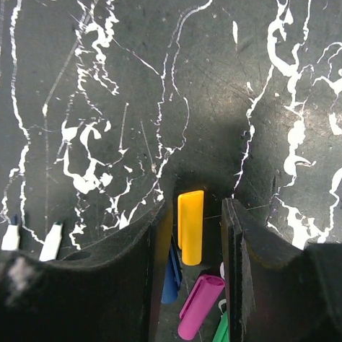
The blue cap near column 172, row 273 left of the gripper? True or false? true
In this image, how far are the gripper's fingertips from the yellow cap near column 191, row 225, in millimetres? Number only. 13
